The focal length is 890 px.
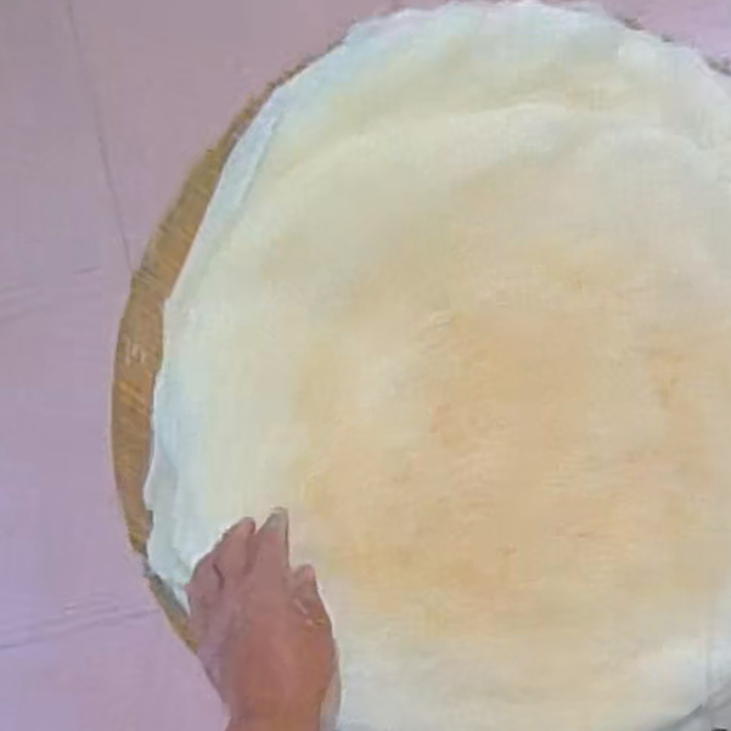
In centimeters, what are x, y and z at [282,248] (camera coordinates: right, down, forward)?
(-5.9, -8.8, 69.9)

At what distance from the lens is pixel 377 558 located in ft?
2.252

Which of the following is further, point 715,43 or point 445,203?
point 715,43

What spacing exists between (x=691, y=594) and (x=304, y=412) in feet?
1.072

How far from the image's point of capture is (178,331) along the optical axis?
759 mm

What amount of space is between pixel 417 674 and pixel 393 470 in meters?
0.157

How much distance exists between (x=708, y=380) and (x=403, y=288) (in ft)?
0.795

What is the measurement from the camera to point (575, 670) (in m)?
0.644

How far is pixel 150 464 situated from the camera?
32.33 inches

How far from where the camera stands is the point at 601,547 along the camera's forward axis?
0.650 metres

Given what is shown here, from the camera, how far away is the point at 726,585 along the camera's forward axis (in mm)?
618

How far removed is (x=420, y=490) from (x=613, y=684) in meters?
0.208

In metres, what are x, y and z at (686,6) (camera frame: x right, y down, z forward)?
(0.463, -0.518, 1.248)

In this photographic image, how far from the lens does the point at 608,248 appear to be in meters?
0.645

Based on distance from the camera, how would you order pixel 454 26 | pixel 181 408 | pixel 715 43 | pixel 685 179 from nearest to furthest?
pixel 685 179 → pixel 454 26 → pixel 181 408 → pixel 715 43

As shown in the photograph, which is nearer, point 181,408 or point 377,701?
point 377,701

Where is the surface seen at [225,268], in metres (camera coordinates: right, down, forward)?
(-0.103, -0.074, 0.713)

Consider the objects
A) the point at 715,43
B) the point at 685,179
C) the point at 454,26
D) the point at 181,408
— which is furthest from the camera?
the point at 715,43

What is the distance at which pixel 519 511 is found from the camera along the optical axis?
2.198ft

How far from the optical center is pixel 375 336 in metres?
0.698

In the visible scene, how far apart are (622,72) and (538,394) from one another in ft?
0.800

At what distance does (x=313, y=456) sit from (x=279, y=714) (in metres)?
0.214
